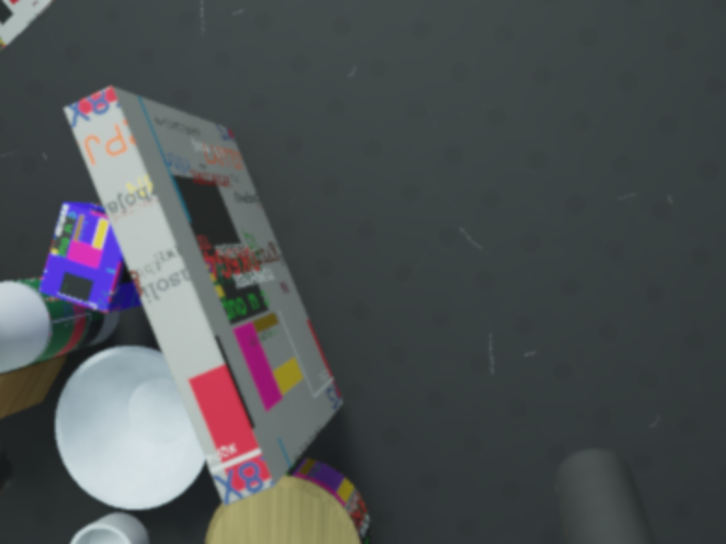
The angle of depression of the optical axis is 78°.
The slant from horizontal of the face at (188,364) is 0°.
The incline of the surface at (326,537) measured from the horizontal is 0°.
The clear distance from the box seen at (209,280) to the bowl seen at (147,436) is 3.7 centimetres.
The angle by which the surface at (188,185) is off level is 90°.
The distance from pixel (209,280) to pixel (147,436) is 16.3 centimetres.
